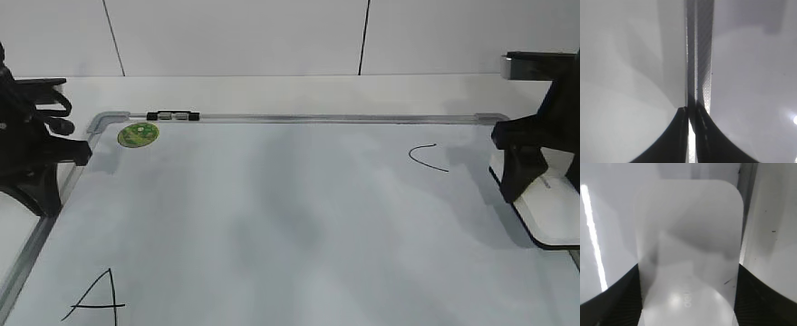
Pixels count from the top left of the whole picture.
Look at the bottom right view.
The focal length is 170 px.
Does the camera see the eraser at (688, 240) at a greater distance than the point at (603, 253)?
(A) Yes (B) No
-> B
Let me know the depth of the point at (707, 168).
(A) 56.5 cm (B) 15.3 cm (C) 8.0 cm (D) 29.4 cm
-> B
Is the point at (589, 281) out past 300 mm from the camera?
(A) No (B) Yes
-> A
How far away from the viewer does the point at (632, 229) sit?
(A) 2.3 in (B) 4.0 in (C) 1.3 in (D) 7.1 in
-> D
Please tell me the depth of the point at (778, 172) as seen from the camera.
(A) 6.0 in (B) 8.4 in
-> A
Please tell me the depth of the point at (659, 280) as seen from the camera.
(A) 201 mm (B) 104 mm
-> B
